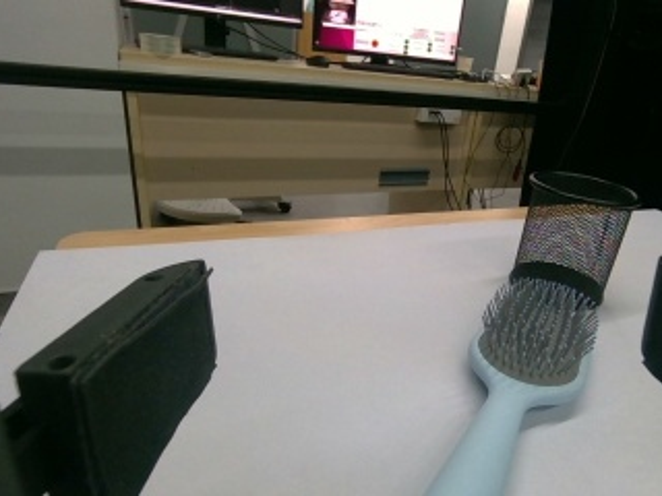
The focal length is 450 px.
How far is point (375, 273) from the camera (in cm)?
40.2
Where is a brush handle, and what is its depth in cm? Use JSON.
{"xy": [472, 474], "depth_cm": 19.8}
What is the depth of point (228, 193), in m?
1.474
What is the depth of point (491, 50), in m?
3.117
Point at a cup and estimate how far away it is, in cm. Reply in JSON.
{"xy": [582, 205], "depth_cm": 34.2}
